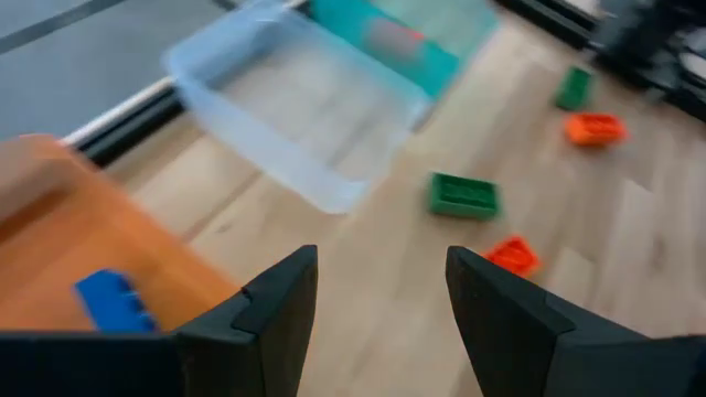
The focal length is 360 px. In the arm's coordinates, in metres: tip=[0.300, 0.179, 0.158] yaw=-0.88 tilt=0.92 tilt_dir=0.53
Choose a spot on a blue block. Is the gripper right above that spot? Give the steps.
Blue block: pixel (114, 300)
Where the gripper would land: (322, 353)
Gap right in the picture ≈ -0.130 m
Gap up in the picture ≈ 0.020 m
Picture right, in the arm's axes = (cos(yaw), sin(yaw)) = (cos(-0.88), sin(-0.88)) = (0.637, -0.771)
Picture up, in the arm's axes = (-sin(yaw), cos(yaw)) = (0.771, 0.637)
Move = gap right * picture right + gap up * picture up = -0.130 * (0.637, -0.771) + 0.020 * (0.771, 0.637) = (-0.067, 0.113) m
Target = tip + move = (0.300, 0.179) + (-0.067, 0.113) = (0.233, 0.292) m
Distance to move = sqrt((-0.067)^2 + 0.113^2) = 0.131 m
Lined up (within 0.02 m)? 0.131 >= 0.02, so no
